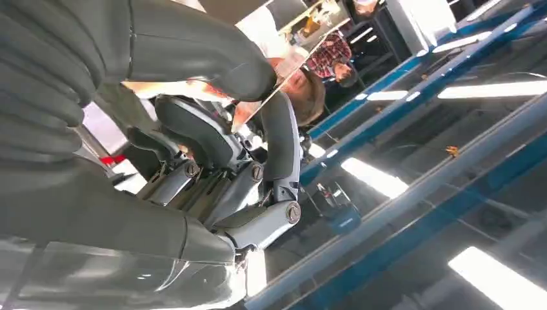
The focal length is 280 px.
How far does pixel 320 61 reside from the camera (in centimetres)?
303.3

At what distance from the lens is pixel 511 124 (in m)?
2.387

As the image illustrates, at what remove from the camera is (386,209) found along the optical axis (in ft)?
8.119
